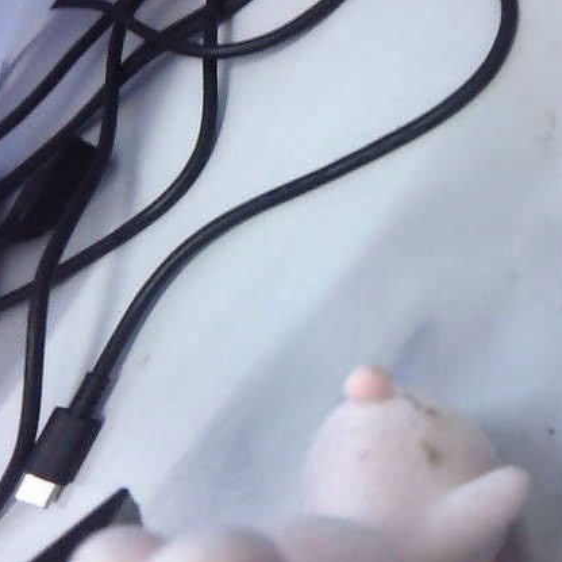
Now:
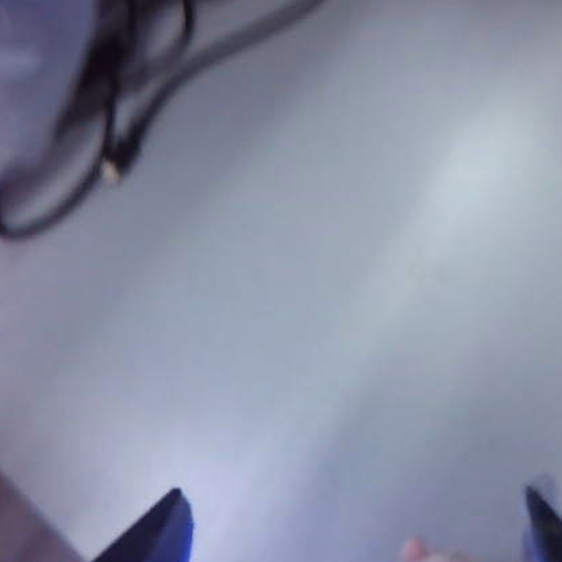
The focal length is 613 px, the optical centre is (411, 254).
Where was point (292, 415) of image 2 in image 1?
out of view
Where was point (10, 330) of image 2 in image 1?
out of view
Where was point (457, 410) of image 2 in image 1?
out of view
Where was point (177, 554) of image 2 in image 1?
on the gripper
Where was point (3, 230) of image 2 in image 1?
out of view
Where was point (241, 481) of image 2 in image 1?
out of view
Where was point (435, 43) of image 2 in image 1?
out of view
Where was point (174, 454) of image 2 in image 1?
out of view
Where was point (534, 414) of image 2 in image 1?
out of view
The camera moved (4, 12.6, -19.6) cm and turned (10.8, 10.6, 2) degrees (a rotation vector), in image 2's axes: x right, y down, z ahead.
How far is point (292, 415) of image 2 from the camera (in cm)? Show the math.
In image 1: out of view, so can't triangulate
Depth by eye: about 22.4 cm
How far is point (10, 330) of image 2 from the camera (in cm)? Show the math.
In image 1: out of view, so can't triangulate
Depth by eye: about 28.5 cm
